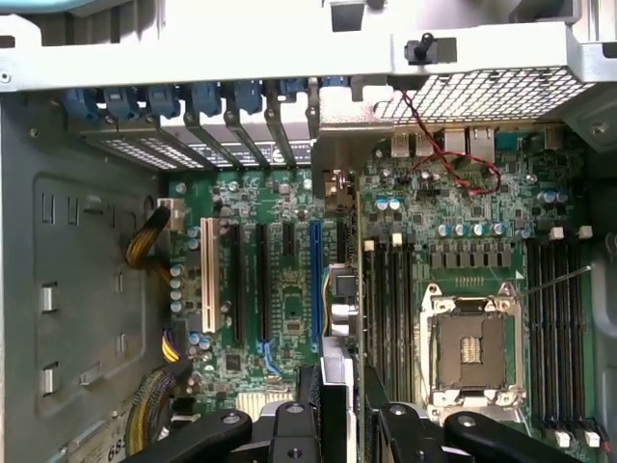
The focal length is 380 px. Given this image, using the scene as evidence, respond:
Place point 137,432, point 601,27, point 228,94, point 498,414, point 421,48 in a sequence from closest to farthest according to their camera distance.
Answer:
point 421,48 → point 228,94 → point 137,432 → point 498,414 → point 601,27

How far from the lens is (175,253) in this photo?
300 mm

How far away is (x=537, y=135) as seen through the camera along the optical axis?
0.278 metres

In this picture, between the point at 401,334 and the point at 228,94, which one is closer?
the point at 228,94

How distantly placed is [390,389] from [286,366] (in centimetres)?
8.1

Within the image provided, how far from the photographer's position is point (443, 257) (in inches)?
11.35

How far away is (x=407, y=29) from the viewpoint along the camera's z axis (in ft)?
1.013

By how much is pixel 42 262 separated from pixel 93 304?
0.151 feet

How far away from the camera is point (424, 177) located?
0.920 feet

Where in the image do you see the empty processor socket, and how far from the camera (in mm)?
(467, 347), 287 mm

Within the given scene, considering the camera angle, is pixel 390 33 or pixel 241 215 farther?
pixel 241 215

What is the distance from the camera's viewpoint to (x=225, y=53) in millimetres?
146

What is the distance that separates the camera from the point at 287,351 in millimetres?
295

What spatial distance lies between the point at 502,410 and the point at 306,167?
9.31 inches

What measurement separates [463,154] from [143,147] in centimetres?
19.5

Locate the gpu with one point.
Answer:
(340, 288)

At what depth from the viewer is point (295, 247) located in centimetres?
29.6

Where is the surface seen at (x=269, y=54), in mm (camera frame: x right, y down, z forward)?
(-15, -70, 145)

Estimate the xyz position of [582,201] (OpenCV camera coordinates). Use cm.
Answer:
(20.9, -2.7, 28.5)
